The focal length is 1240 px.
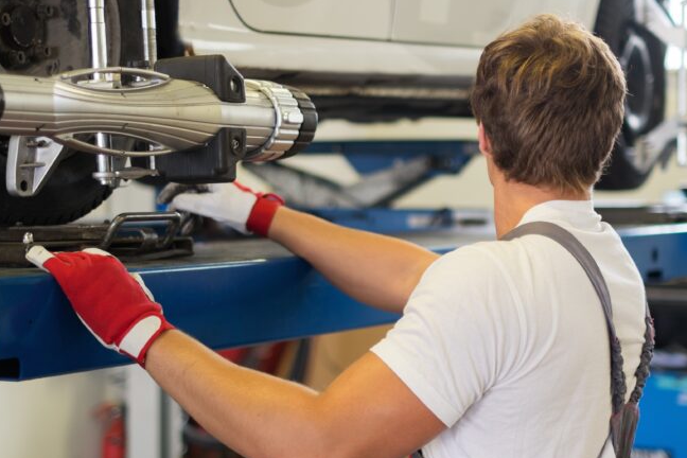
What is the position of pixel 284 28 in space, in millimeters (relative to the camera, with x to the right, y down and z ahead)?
(-109, -374, 2334)

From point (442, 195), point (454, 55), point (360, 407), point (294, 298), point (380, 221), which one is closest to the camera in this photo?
point (360, 407)

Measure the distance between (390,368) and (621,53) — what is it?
2.56 metres

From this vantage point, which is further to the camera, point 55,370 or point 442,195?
point 442,195

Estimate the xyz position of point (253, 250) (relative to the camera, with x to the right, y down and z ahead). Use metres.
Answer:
(-0.15, 0.04, 2.16)

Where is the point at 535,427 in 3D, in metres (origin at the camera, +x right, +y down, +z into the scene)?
(0.24, 0.25, 1.57)

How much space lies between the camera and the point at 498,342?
1482 millimetres

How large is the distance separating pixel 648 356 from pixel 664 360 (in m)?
4.02

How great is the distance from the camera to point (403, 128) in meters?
7.90

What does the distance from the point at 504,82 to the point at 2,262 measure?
69 centimetres

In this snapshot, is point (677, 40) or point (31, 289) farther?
point (677, 40)

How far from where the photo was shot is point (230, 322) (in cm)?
181

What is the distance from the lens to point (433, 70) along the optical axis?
2830 millimetres

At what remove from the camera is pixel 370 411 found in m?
1.44

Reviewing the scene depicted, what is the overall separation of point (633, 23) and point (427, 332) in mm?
2658

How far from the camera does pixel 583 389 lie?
5.20ft

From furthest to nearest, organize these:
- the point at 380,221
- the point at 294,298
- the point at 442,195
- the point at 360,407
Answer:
the point at 442,195
the point at 380,221
the point at 294,298
the point at 360,407

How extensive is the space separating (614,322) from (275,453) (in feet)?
1.62

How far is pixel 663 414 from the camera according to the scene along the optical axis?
5.57 m

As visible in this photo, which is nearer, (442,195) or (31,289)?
(31,289)

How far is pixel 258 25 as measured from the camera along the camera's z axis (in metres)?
2.27

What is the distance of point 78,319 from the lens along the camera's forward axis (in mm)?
1544

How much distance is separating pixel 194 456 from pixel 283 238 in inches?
176
